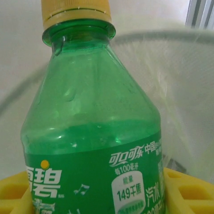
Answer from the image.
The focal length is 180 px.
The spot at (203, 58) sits sixteen centimetres from the camera.
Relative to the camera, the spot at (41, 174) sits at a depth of six centimetres.
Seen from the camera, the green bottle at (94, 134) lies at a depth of six centimetres.
